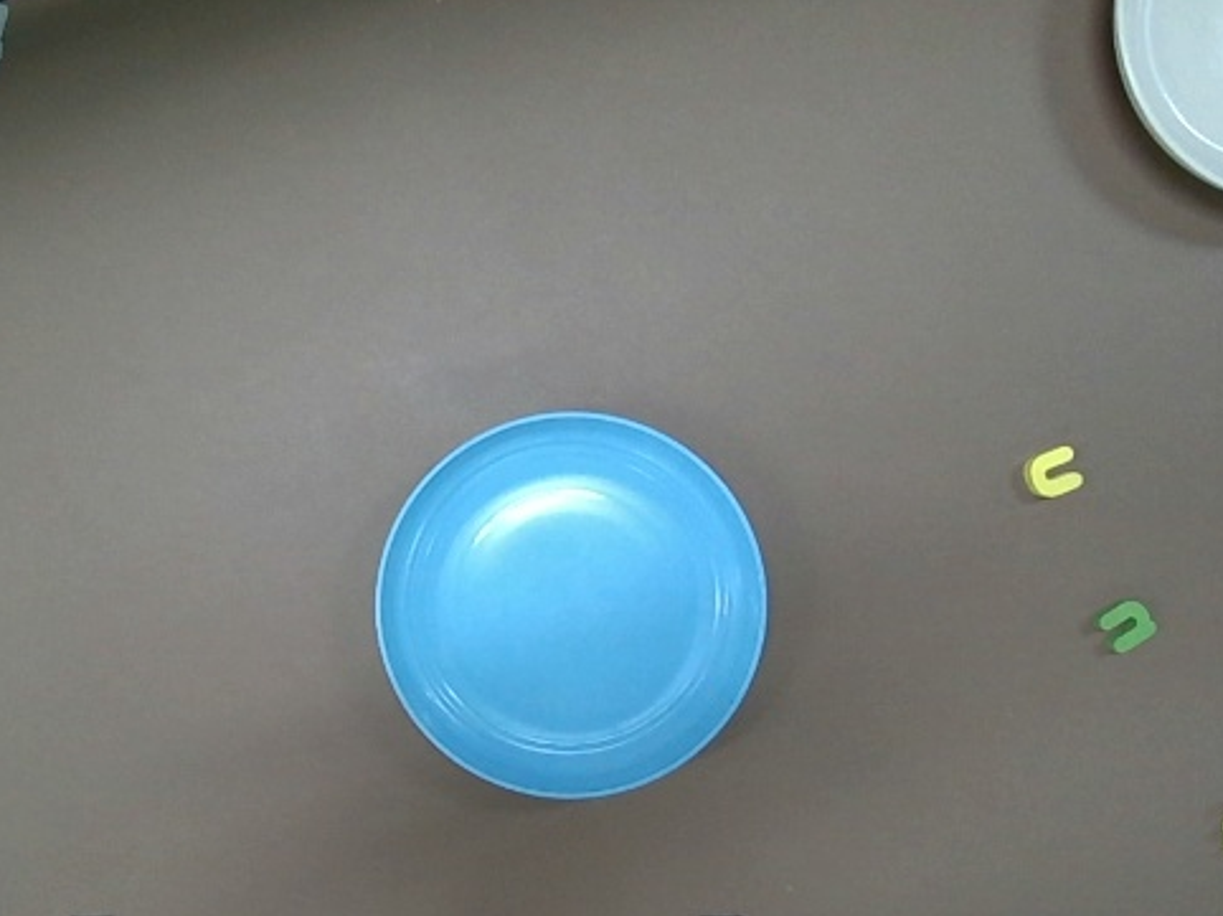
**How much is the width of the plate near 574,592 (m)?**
about 0.198 m

